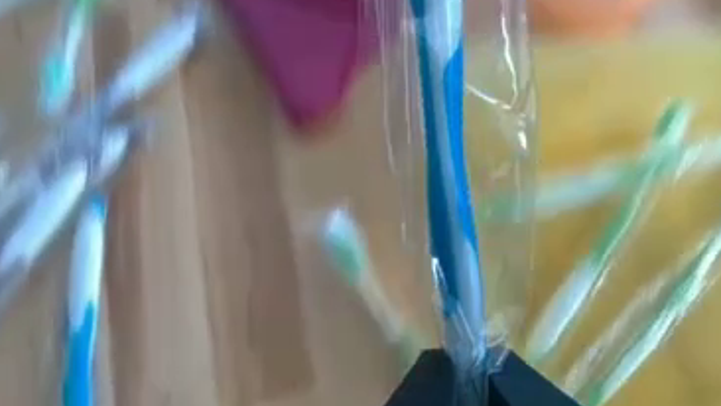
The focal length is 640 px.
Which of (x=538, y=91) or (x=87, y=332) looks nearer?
(x=87, y=332)

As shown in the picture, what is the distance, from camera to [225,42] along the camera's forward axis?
366 mm

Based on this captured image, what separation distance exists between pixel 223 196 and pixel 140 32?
10.9 cm

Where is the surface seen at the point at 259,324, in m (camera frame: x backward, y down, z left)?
(-0.296, 0.056, 0.046)

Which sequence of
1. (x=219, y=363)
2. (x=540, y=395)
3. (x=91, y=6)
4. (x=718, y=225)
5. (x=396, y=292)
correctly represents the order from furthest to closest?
1. (x=91, y=6)
2. (x=718, y=225)
3. (x=396, y=292)
4. (x=219, y=363)
5. (x=540, y=395)

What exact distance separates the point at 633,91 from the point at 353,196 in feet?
0.525

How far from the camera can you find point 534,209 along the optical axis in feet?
1.079

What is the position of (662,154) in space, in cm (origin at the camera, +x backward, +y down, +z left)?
(-34.1, -2.7, -16.7)

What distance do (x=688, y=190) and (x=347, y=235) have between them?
194 millimetres

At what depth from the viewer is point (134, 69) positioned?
13.67 inches

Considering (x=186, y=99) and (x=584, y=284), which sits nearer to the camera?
(x=584, y=284)

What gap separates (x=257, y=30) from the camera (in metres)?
0.357

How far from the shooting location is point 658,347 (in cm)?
30.1

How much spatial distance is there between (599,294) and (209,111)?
222mm

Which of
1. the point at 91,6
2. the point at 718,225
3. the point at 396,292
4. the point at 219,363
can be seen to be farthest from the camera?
the point at 91,6

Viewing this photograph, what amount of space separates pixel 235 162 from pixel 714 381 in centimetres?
26.4

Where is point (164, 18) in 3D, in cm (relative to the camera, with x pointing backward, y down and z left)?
(-36.8, -10.0, 10.6)

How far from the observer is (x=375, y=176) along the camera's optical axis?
0.336 metres

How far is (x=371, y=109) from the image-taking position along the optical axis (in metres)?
0.355

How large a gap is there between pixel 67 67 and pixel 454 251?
0.305m

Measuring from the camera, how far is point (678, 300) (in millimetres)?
304

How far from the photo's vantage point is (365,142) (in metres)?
0.345

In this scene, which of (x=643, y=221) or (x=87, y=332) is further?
(x=643, y=221)
